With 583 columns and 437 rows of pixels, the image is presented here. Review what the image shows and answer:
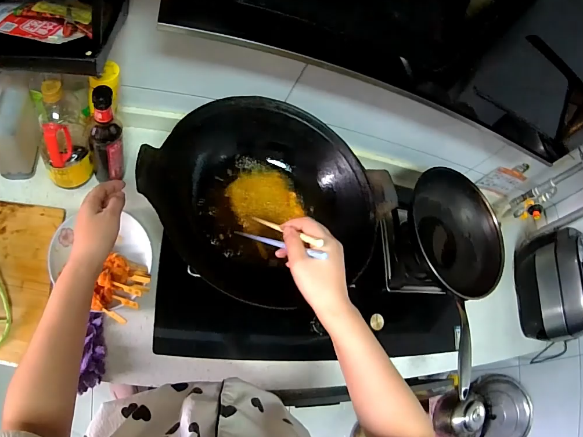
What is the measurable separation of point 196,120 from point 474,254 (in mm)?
709

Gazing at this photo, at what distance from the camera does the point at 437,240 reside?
2.622 feet

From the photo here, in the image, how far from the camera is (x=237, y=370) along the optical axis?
594 mm

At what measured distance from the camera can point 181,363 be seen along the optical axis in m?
0.561

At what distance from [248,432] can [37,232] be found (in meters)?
0.504

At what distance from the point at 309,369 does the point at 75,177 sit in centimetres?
58.1

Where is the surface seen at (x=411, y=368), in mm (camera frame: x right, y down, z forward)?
(287, 343, 746)

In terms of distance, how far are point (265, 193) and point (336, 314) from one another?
304mm

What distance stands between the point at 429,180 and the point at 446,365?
0.456 metres

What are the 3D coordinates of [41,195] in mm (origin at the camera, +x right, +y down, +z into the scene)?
(-480, -49, 565)

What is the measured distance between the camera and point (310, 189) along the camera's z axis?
0.670 m

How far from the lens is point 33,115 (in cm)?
50.1

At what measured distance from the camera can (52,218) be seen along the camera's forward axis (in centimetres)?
54.6

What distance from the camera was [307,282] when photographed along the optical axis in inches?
15.88

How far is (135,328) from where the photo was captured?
0.554 meters

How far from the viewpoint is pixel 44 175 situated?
0.582 meters

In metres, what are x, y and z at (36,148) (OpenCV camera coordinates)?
(-0.474, -0.139, 0.537)
